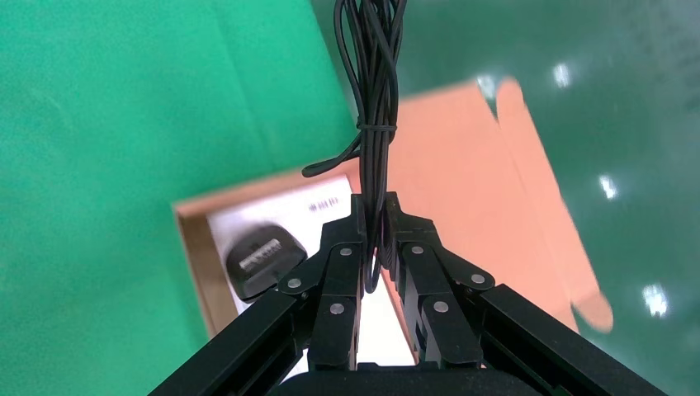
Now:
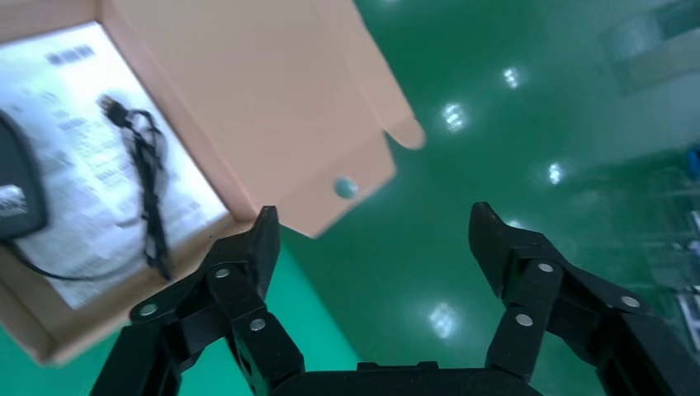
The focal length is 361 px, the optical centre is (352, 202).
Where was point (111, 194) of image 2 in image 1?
hidden
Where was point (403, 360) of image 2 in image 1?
out of view
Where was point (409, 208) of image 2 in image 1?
hidden
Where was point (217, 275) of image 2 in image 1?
on the gripper
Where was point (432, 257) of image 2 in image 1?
out of view
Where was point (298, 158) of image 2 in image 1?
hidden
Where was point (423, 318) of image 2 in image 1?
out of view
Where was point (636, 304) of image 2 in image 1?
on the gripper
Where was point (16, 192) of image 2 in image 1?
hidden
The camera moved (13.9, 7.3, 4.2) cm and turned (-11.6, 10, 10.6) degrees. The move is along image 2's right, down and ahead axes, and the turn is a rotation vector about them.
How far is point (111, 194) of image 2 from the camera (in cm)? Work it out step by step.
Same point in image 1: hidden, so can't triangulate
Depth: about 31.0 cm
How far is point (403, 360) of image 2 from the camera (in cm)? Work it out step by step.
Same point in image 1: out of view, so can't triangulate
Depth: about 47.5 cm
